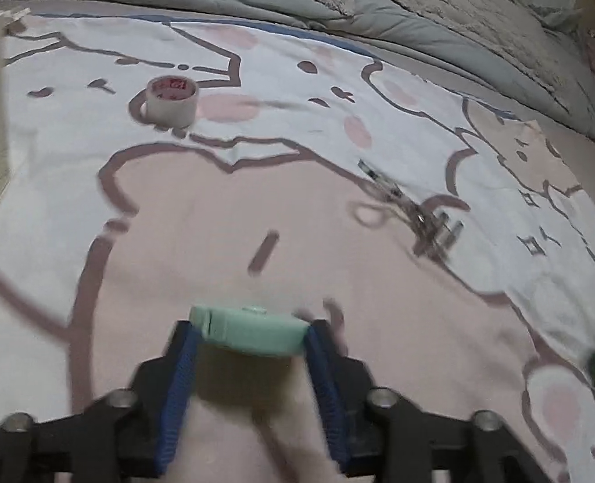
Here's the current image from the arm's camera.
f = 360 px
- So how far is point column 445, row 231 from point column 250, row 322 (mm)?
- Around 193 mm.
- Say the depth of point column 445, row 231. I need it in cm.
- Around 25.8 cm.
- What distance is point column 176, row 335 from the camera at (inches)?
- Around 4.2 in.
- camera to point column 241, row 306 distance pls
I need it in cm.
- Around 16.6 cm.
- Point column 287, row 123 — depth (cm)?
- Around 30.3 cm.
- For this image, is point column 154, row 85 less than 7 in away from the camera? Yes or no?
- No.
